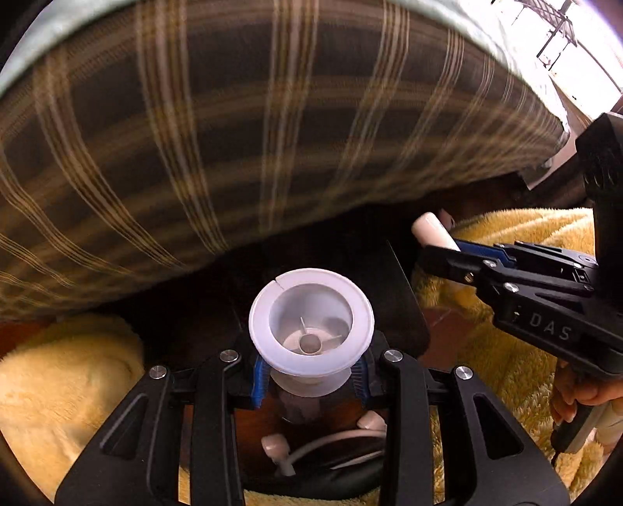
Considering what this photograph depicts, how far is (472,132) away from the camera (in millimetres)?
121

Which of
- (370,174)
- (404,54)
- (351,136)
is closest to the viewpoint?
(404,54)

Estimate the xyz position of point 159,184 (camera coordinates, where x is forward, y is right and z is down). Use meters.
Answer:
(0.073, -0.056, -0.025)

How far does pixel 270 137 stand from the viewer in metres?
0.078

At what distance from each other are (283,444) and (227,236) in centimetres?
39.6

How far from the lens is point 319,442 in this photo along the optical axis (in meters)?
0.318

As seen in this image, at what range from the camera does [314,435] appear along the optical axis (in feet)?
1.134

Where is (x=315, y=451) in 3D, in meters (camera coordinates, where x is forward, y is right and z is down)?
(0.310, 0.007, 0.349)

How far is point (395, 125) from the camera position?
0.311ft

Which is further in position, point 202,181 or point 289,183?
point 289,183

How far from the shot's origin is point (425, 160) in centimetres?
13.4

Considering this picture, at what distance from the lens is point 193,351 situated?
0.343m

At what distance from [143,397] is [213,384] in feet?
0.090

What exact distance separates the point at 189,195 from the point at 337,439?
430 mm

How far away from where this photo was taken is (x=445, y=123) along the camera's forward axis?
10.3 cm

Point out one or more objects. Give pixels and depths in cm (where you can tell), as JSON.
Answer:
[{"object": "window", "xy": [561, 41]}, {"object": "white plastic spool", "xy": [310, 331], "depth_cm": 11.2}, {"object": "tube", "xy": [432, 230], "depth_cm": 14.2}]

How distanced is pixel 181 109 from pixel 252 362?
9.0cm

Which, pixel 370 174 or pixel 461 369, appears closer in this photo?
pixel 461 369
